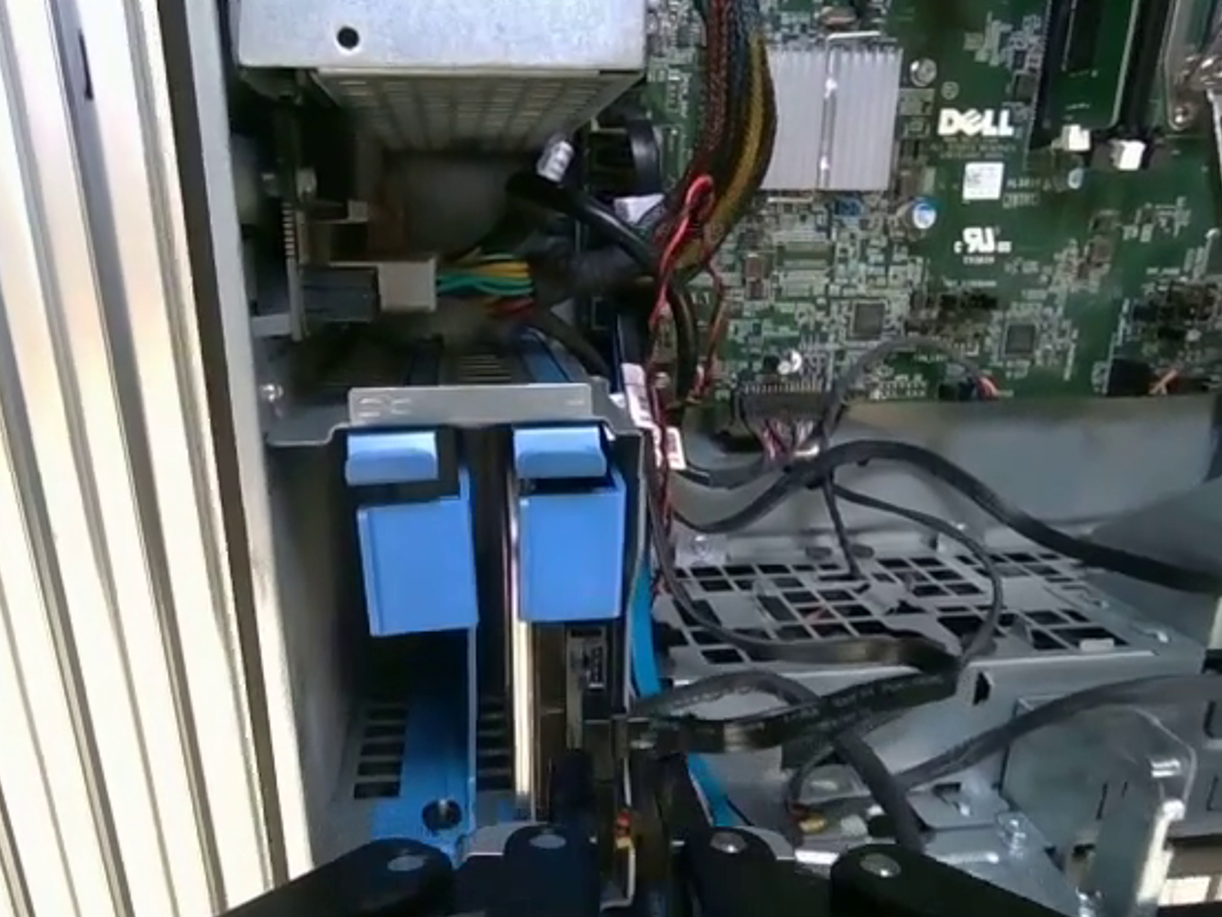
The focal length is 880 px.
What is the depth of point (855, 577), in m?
0.321
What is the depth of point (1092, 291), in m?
0.312
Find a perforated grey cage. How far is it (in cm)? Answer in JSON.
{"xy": [481, 63], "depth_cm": 13.4}
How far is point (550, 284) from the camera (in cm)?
23.7
